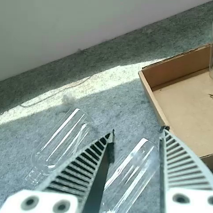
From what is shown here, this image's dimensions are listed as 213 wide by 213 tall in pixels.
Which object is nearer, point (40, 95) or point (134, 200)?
point (134, 200)

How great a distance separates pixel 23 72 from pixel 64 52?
0.108 metres

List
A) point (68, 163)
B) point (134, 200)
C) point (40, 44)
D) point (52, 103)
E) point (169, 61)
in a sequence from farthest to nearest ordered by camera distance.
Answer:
point (40, 44), point (52, 103), point (169, 61), point (134, 200), point (68, 163)

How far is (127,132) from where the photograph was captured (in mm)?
276

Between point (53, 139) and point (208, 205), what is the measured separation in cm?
27.1

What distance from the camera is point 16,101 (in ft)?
1.356

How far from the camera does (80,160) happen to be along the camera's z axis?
4.20 inches

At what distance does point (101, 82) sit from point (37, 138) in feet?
0.469

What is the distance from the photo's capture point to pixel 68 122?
1.069ft

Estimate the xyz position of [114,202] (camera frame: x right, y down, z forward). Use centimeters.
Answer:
(0.9, 10.6, 22.2)

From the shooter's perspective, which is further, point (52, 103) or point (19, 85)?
point (19, 85)

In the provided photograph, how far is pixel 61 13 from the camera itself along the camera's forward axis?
0.406 meters

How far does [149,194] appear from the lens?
0.705 ft

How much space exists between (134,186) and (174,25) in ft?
1.114

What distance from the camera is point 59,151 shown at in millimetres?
294

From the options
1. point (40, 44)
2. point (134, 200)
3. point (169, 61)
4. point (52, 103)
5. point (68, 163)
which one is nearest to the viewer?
point (68, 163)

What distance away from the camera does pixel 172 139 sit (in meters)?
0.116

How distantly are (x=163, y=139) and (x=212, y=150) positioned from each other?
0.135 metres

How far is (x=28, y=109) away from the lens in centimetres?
38.1

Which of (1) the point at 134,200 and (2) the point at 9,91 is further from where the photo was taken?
(2) the point at 9,91

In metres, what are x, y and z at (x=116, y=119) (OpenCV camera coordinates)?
(0.014, 0.020, 0.298)

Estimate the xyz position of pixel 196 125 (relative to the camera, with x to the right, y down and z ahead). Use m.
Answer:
(0.113, 0.024, 0.246)

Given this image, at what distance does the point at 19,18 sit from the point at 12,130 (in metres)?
0.216
